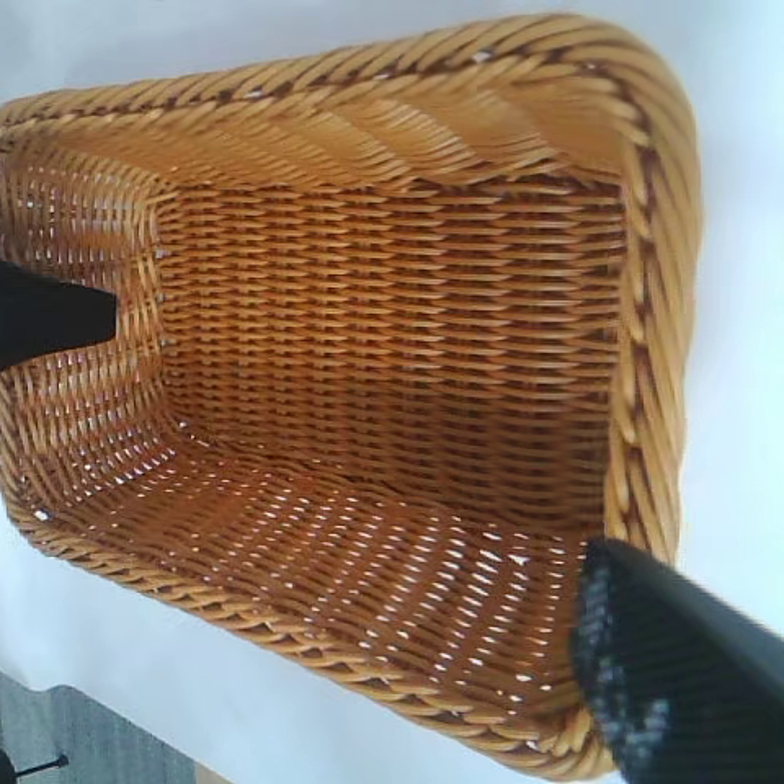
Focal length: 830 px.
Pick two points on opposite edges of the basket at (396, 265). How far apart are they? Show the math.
Real span ≈ 18.6 cm
Edge pixels: (322, 55), (381, 701)
Span in the image = √((381 - 322)² + (701 - 55)²) = 649 px
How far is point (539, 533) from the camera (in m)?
0.297
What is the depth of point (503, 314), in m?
0.291
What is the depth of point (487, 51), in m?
0.199
